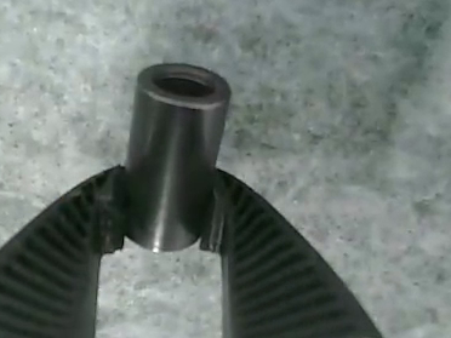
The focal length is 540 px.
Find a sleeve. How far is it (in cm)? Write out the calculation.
Pixel: (173, 144)
Opposite edges: (158, 250), (187, 64)
Size in the image = √((187 − 158)² + (250 − 64)²) = 188 px
True size ≈ 3.8 cm
Distance = focal length × true size / size in the image = 540 × 3.8 / 188 = 10.9 cm
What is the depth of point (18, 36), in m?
0.126
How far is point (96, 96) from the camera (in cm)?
12.9
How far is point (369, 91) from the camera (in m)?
0.125
